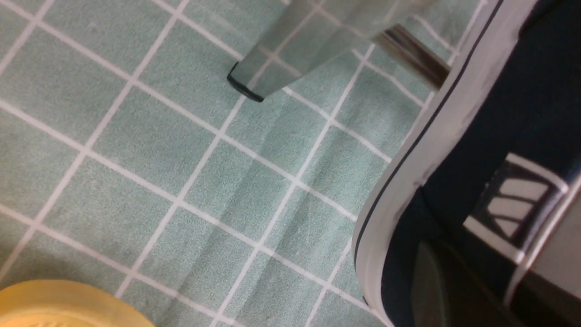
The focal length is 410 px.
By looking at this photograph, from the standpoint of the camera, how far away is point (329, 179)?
231mm

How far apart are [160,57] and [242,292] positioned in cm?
12.7

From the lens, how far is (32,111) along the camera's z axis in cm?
18.7

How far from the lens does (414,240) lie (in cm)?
11.5

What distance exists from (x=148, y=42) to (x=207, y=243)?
10.4 centimetres

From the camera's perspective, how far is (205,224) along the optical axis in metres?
0.210

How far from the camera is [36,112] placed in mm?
187

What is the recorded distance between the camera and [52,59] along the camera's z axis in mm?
189

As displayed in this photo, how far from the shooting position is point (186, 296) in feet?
0.679

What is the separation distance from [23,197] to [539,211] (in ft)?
0.653

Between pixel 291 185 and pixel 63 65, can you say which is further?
pixel 291 185

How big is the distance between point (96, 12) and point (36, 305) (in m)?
0.133

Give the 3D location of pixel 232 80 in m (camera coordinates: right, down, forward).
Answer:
(-0.031, -0.045, 0.211)

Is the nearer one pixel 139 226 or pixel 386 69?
pixel 139 226

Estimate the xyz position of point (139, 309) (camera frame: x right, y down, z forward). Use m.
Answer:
(-0.075, 0.068, 0.200)

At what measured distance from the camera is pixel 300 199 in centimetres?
22.5

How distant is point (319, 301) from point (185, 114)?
0.124 m

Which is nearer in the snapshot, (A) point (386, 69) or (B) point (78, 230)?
(B) point (78, 230)

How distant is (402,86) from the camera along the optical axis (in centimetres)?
24.4

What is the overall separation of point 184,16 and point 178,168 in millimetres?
77

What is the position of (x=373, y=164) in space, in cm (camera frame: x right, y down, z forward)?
(4.7, -0.2, 23.9)
